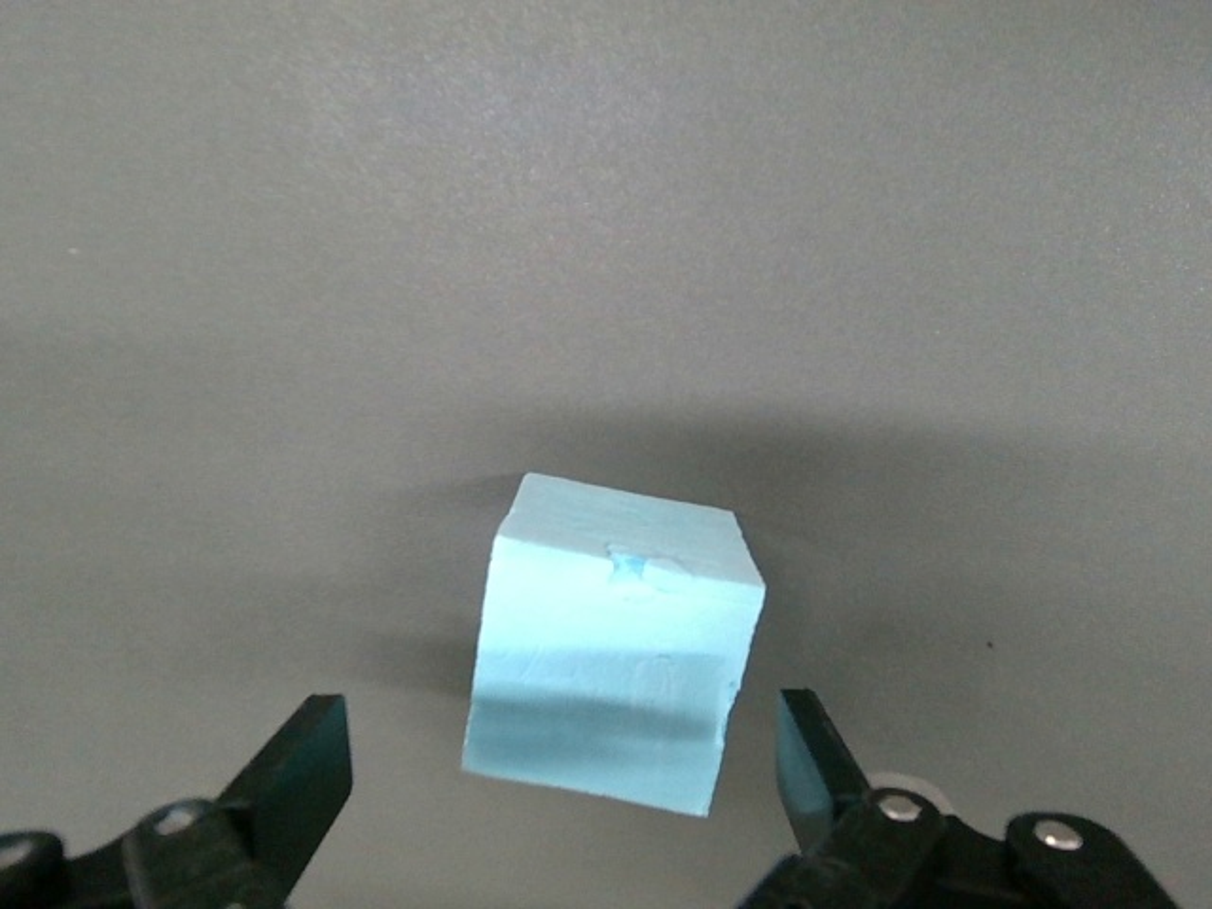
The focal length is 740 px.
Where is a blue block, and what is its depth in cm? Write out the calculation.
Pixel: (625, 595)
Opposite edges: (483, 619), (743, 668)
Apparent size = √((743 − 483)² + (668 − 619)²) = 265 px
Physical size ≈ 5.4 cm
Distance from the camera = focal length × physical size ÷ apparent size = 740 × 5.4 ÷ 265 = 15.1 cm
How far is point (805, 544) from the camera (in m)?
0.213
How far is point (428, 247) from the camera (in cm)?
19.9
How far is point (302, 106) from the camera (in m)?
0.192
